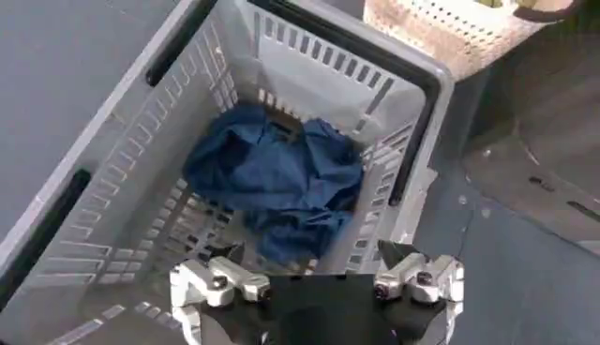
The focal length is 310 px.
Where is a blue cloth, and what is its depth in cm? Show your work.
Pixel: (273, 177)
Endpoints: (244, 220), (318, 119)
Apparent span = sqrt((318 - 244)^2 + (220 - 119)^2) = 125 px
Physical span ≈ 19.7 cm
Depth = focal length * physical span / apparent span = 310 * 19.7 / 125 = 48.9 cm
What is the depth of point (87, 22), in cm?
57.4
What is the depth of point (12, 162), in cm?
48.9
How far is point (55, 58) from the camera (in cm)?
54.7
